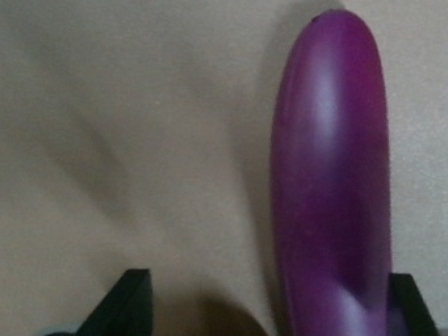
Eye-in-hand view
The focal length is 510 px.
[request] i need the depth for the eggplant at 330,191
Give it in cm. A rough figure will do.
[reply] The eggplant at 330,191 sits about 14 cm away.
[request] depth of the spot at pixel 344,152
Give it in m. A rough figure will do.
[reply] Its depth is about 0.14 m.
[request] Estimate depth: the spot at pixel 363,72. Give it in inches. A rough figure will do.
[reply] I'd say 6 in.
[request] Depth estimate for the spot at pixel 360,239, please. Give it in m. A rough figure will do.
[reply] Approximately 0.15 m.
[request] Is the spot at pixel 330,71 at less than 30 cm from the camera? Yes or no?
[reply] Yes.
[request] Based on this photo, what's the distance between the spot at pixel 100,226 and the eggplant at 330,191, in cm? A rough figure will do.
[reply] Around 9 cm, point to point.
